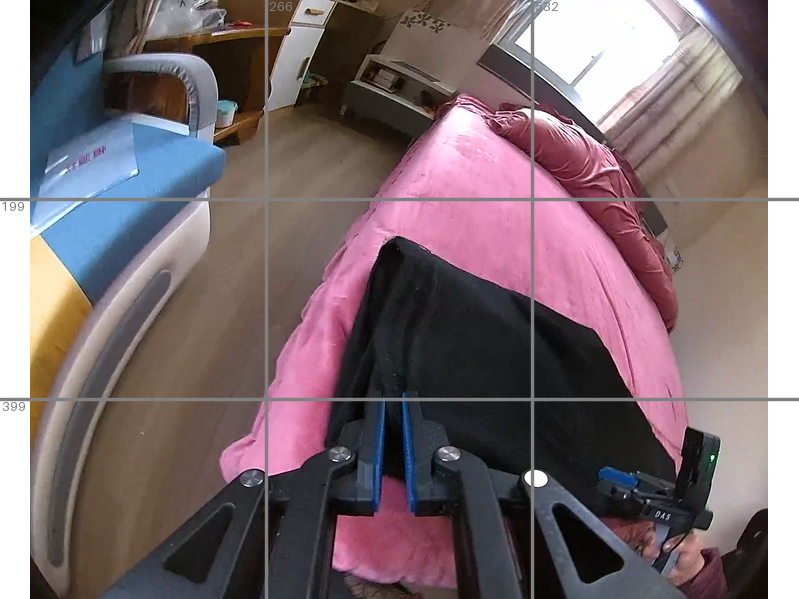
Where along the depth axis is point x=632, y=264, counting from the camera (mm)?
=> 1026 millimetres
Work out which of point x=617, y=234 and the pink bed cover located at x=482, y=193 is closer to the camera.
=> the pink bed cover located at x=482, y=193
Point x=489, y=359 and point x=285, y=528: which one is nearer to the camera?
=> point x=285, y=528
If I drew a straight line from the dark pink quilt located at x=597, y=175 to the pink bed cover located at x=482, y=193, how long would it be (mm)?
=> 967 millimetres
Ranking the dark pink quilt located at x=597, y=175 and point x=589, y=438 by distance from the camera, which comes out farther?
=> the dark pink quilt located at x=597, y=175
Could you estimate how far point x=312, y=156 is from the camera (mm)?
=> 1076 millimetres
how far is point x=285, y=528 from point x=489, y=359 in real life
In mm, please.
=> 217 millimetres
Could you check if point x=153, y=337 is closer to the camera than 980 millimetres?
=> yes
